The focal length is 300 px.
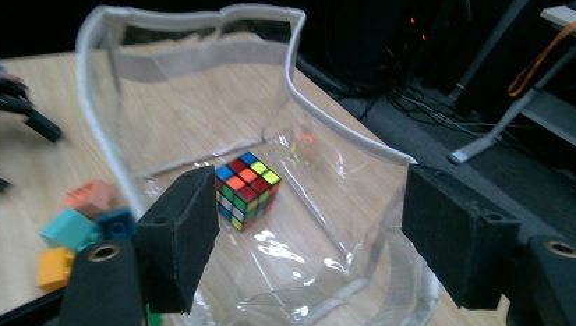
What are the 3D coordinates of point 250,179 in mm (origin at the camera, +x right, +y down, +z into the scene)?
(-41, 17, 328)

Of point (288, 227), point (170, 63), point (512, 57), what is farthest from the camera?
point (512, 57)

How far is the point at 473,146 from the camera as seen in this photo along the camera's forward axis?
1686 millimetres

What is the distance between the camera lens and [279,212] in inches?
14.78

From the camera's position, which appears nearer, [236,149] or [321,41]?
[236,149]

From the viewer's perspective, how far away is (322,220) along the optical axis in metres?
0.381

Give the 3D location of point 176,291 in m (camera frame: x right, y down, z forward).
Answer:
(-0.025, 0.028, 0.066)

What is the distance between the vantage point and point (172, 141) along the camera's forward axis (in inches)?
16.37

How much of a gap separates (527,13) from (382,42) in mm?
747

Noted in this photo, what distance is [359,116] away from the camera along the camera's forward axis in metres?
1.719

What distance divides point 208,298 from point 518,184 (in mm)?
1819

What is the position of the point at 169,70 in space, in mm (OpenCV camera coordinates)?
(-100, -78, 255)

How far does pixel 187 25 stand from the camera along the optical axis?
0.227 meters

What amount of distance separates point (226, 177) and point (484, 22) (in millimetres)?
2071

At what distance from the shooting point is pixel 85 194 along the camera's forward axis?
1.016ft

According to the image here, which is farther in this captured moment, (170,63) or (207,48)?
(207,48)

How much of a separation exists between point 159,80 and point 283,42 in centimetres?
13.4

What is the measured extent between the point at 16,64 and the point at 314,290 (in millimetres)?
545

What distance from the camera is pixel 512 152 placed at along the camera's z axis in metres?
1.786

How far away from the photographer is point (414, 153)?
1.597 m

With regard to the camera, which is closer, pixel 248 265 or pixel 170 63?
pixel 170 63

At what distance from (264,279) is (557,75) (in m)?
1.919

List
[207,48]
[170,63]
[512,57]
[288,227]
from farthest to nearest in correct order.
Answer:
[512,57] → [288,227] → [207,48] → [170,63]
